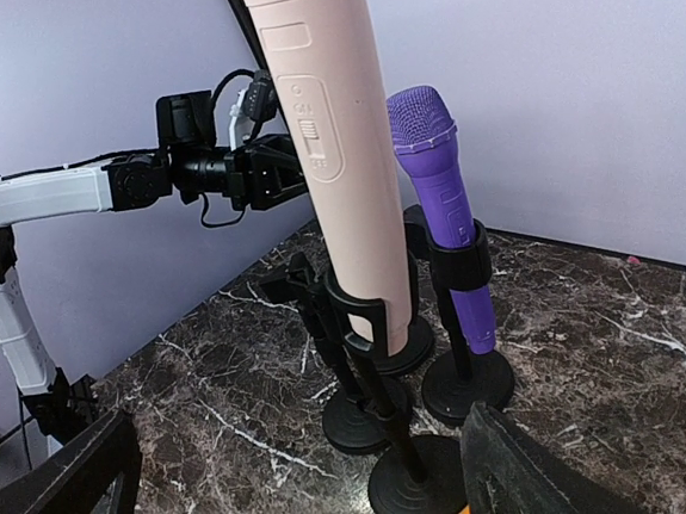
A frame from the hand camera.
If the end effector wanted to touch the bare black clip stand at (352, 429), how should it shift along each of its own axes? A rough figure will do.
In the gripper frame, the offset from the fingertips to the bare black clip stand at (352, 429) is 6 centimeters right, 30 centimeters down and 22 centimeters forward.
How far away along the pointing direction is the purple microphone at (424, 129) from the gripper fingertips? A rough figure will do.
The purple microphone at (424, 129) is 18 centimeters ahead.
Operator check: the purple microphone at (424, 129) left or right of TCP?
Pretty sure it's right.
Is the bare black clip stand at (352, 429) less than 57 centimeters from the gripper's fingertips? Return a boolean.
True
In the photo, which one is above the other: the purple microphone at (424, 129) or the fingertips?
In the photo, the purple microphone at (424, 129) is above the fingertips.
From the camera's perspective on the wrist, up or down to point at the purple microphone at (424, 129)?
Head up to aim at the purple microphone at (424, 129).
